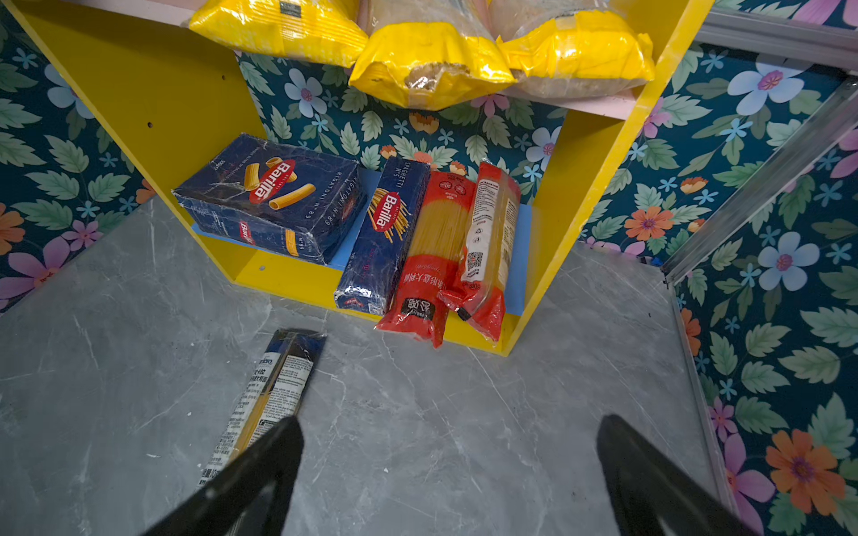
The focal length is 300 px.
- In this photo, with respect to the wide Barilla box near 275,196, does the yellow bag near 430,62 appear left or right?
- right
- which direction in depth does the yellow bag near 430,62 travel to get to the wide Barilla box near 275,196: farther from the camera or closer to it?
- farther
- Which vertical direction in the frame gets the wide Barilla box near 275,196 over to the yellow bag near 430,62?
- up
